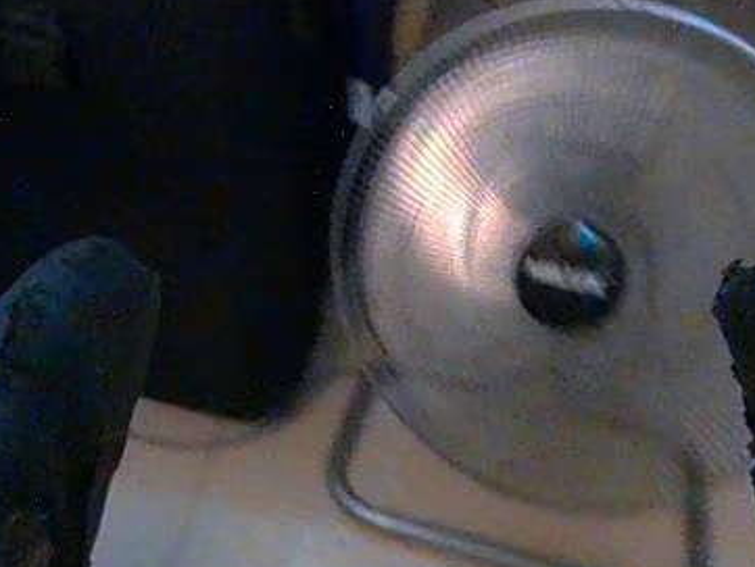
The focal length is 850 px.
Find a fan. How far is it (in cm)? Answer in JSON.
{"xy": [578, 267], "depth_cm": 69.2}
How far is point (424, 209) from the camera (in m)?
0.76
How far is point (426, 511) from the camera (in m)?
0.89
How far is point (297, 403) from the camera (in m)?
0.99
